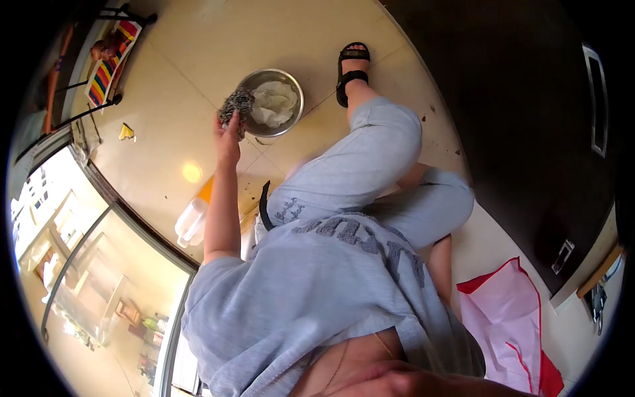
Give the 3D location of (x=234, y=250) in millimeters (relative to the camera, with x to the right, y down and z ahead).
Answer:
(-165, 92, 353)

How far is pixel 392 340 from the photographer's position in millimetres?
156

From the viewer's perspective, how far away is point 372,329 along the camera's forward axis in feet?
0.475

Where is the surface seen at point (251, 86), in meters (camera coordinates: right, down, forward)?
(-0.222, -0.366, 0.541)

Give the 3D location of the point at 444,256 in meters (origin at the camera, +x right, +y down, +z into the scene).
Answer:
(0.306, 0.134, 0.428)

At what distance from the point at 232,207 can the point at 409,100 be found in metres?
0.707

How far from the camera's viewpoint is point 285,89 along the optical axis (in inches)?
22.80

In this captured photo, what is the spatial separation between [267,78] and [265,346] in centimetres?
69.0

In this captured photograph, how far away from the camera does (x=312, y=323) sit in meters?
0.132

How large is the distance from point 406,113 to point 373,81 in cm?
43.8

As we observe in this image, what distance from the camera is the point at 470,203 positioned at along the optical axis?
1.278 feet

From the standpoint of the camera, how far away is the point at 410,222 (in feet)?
1.452

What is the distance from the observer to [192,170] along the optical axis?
773mm

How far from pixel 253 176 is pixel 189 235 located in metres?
0.347

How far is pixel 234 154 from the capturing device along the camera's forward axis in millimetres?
377

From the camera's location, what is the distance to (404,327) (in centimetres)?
15.4

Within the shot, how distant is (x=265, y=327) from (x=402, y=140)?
302 millimetres

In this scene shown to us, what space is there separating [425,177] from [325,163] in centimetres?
26.8
